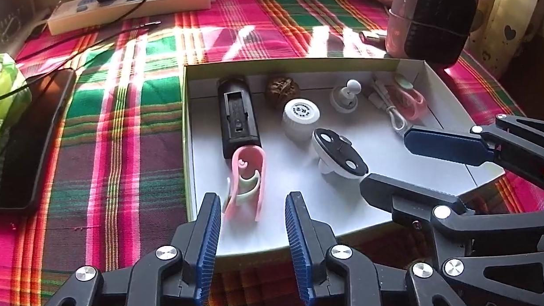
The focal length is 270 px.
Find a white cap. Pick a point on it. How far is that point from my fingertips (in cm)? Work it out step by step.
Where the fingertips would meet: at (251, 202), depth ≈ 13.1 cm
White cap: at (300, 116), depth ≈ 19.4 cm
Ahead = object depth - fingertip depth = 19.4 - 13.1 = 6.3 cm
Right of the fingertips ≈ 3.5 cm
Down from the fingertips ≈ -4.5 cm
Total distance = √(ahead² + right² + down²) = √(6.3² + 3.5² + (-4.5)²) = 8.5 cm
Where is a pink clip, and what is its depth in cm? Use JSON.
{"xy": [407, 100], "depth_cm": 22.1}
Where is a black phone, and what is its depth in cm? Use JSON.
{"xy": [28, 128], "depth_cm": 18.8}
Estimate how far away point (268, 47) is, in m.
0.290
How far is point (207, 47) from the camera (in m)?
0.282
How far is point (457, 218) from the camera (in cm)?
7.9
